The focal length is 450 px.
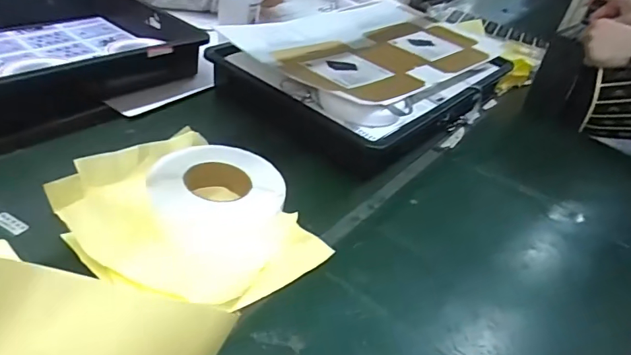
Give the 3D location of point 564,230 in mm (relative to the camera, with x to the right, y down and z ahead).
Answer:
(353, 76, 661)

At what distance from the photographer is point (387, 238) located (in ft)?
1.86

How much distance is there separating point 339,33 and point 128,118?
419 mm

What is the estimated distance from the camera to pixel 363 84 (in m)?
0.69

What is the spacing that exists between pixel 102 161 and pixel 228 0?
0.48 metres

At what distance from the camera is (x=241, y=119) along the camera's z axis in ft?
2.46

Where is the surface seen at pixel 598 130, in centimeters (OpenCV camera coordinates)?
(54.8, -9.0, 91.1)

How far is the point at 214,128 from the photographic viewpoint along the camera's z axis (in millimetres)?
726

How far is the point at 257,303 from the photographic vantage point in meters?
0.45

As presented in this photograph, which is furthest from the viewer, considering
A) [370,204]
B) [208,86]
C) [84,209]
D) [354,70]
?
[208,86]

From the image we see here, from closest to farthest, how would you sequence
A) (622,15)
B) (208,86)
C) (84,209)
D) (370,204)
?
(84,209) → (370,204) → (208,86) → (622,15)

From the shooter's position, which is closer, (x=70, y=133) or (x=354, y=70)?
(x=70, y=133)

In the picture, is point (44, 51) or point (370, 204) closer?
point (370, 204)

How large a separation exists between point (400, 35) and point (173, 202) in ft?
2.03

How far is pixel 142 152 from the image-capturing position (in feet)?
1.95

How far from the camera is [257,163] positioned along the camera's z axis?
0.58 metres

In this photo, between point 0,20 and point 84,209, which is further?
point 0,20

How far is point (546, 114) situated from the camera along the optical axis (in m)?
0.95

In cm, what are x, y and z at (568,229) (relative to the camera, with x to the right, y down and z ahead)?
(35.8, 7.4, 66.0)

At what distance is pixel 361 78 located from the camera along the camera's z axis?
0.71 m

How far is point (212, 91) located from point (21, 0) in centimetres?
42.3

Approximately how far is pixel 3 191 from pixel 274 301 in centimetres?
35.2

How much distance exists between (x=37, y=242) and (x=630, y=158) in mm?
962
